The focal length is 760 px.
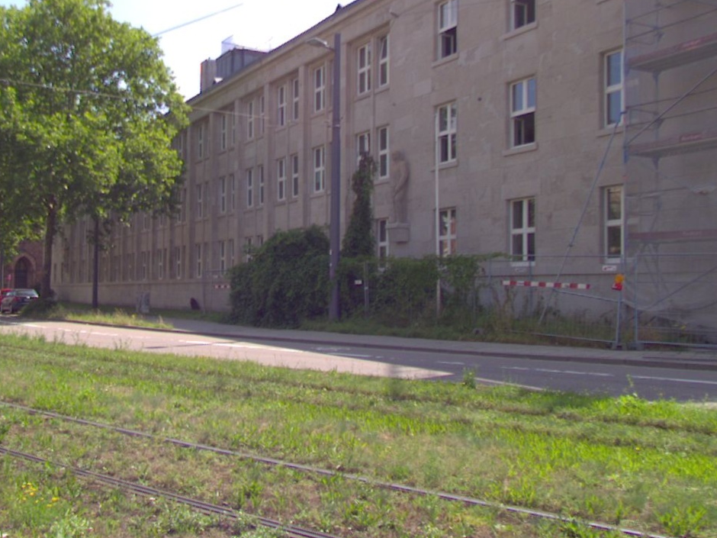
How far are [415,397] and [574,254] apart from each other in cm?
1327

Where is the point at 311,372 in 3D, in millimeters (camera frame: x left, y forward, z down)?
(776, 12430, 1621)

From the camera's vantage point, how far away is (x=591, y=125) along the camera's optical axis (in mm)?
22205

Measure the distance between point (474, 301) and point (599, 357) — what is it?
500 centimetres

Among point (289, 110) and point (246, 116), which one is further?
point (246, 116)

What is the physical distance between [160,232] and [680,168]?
1426 inches

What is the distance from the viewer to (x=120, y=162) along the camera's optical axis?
33.9m

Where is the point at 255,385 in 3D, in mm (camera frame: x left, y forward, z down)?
(1487, 10988, 1641)

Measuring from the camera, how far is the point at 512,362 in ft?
52.4

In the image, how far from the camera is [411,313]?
22.0 metres

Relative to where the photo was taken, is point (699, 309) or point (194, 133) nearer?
point (699, 309)

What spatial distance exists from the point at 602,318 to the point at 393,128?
1087 cm

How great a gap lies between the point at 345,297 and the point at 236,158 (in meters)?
18.5

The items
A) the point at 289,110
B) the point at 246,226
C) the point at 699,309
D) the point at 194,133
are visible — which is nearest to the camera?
the point at 699,309

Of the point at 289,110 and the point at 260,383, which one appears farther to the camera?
the point at 289,110

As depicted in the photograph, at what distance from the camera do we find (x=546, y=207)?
2329 centimetres

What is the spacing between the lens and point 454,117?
26283mm

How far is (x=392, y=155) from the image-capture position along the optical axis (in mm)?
28497

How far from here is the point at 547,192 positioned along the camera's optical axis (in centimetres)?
2335

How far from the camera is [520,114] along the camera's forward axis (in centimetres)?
2446

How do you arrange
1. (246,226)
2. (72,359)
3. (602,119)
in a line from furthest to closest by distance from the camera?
(246,226)
(602,119)
(72,359)

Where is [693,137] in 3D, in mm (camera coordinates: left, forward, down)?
(-6975, 18135, -2741)

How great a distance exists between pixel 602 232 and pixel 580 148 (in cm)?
236
